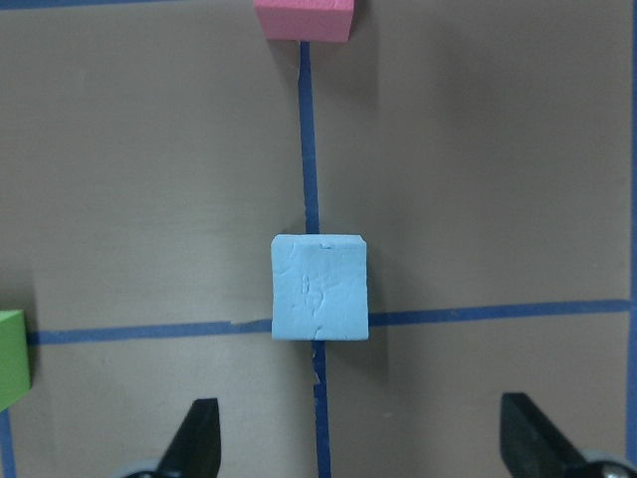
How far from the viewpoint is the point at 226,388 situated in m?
0.352

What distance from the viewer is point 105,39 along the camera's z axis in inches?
12.77

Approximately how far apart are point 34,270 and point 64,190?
64mm

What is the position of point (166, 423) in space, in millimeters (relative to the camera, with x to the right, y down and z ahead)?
(-118, 140, 354)

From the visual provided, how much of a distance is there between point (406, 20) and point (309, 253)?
183 mm

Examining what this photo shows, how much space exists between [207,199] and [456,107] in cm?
19.2

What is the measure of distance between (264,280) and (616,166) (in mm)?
273

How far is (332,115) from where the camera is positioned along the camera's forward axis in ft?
1.090

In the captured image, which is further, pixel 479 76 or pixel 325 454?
pixel 325 454

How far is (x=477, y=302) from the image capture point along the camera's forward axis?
348 millimetres

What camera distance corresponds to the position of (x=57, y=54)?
325 mm

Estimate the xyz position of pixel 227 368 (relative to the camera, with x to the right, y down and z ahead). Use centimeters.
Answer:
(-7.1, 9.7, 35.1)

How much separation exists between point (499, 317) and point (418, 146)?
0.466ft

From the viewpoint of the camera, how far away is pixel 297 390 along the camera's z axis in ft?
1.160

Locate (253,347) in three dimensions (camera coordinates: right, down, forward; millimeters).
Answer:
(-51, 80, 349)

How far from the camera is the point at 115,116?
0.330 meters

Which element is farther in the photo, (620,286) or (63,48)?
(620,286)

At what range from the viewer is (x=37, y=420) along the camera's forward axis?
1.155 feet

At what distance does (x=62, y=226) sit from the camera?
337 mm

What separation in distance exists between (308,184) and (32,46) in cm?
21.7

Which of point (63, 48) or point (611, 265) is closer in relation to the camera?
point (63, 48)
